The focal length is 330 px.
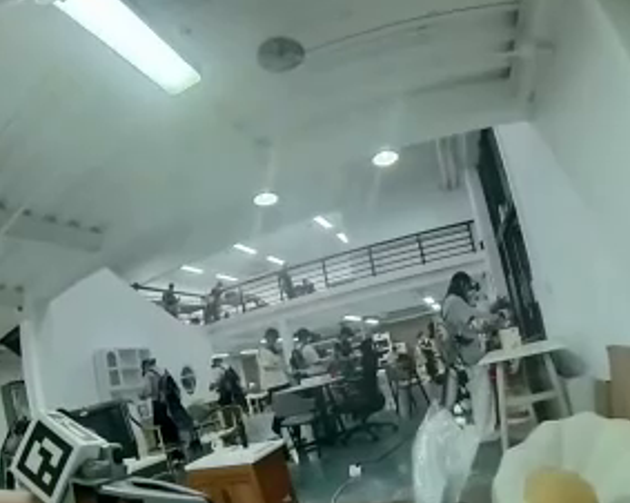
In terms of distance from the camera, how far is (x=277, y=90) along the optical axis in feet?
7.425

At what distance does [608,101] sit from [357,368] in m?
3.438

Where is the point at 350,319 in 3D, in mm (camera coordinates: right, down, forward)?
(401, 798, 4030)

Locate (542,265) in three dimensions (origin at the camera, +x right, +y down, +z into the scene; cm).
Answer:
(196.1, 3.8, 254.7)

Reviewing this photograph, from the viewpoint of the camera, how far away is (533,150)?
2236 mm

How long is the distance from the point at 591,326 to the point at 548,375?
1.443 ft

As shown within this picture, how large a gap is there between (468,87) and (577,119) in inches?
38.78

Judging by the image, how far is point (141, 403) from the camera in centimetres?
425.6

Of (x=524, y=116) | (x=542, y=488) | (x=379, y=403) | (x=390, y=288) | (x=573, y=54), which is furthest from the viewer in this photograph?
(x=390, y=288)

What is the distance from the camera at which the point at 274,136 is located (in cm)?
268.7

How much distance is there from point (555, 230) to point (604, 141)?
3.425 feet

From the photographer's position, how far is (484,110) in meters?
2.169

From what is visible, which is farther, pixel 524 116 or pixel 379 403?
pixel 379 403

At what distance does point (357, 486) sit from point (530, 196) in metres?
2.838

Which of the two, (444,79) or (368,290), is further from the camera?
(368,290)

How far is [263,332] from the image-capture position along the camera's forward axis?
4260 mm

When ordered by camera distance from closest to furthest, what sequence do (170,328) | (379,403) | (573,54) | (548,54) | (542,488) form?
(542,488) < (573,54) < (548,54) < (379,403) < (170,328)

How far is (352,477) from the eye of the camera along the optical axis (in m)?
2.378

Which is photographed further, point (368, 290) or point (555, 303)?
point (368, 290)

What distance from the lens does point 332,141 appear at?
2.573 m

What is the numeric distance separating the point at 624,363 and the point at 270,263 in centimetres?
396.3

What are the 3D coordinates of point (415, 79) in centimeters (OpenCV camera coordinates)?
(58.2, -117.3, 218.5)

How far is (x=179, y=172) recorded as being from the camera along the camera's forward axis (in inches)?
113.82
